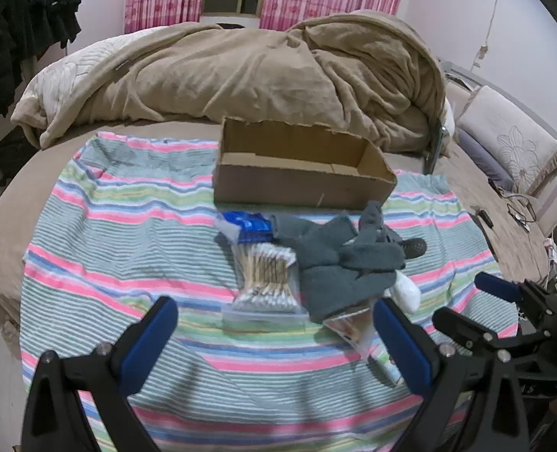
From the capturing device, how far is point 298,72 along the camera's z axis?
0.465 metres

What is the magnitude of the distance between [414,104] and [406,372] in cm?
76.5

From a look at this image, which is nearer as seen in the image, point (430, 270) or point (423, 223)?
point (430, 270)

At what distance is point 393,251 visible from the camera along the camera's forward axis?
8.48 inches

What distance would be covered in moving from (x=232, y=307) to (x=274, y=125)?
0.274 meters

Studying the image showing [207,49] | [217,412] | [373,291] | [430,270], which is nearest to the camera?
[217,412]

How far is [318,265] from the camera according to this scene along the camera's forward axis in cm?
23.1

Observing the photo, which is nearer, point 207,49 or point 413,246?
point 413,246

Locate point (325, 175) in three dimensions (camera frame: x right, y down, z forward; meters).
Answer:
(0.058, -0.062, 0.280)

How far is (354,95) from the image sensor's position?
503 mm

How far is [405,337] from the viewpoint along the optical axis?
0.077 meters

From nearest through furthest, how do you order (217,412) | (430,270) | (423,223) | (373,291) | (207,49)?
(217,412) → (373,291) → (430,270) → (423,223) → (207,49)

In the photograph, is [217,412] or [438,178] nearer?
[217,412]

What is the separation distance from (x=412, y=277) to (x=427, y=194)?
0.841ft

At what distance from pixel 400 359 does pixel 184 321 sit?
19.9 centimetres

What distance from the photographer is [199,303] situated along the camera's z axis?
21.8cm

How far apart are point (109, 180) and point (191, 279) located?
23.7cm

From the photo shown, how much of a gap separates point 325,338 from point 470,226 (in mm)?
407

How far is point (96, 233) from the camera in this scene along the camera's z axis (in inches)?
9.36

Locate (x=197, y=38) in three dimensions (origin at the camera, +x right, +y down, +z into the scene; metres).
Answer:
(-0.236, -0.564, 0.501)

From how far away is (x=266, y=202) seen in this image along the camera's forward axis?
314mm

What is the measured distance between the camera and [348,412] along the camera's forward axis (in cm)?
19.8

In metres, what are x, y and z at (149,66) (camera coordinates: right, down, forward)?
(-0.304, -0.387, 0.400)
